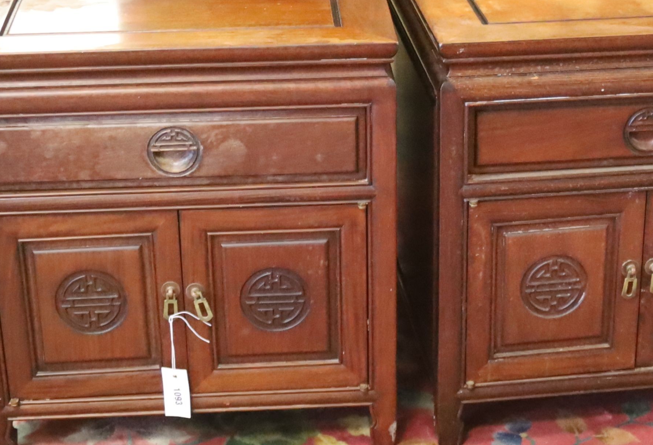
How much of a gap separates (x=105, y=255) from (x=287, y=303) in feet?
0.86

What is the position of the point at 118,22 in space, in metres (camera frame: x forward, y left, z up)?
(1.67, 0.28, 0.27)

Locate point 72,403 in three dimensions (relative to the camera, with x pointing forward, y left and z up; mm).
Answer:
(1818, 367, -263)

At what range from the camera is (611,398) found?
2006mm

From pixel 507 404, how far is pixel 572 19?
0.66 meters

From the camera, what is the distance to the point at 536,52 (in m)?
1.63

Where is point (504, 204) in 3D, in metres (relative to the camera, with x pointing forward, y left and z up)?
(1.71, -0.25, 0.03)

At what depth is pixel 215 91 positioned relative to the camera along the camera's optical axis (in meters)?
1.61

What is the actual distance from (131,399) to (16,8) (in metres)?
0.58

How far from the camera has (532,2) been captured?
174 centimetres

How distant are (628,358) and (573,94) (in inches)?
17.4

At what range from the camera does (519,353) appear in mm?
1820

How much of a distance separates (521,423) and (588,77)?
0.60 m

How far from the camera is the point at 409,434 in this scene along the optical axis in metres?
1.92

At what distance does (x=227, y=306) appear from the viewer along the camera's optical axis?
69.7 inches

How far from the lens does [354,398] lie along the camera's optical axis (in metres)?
1.83

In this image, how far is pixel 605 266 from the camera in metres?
1.78

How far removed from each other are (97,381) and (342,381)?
35 centimetres
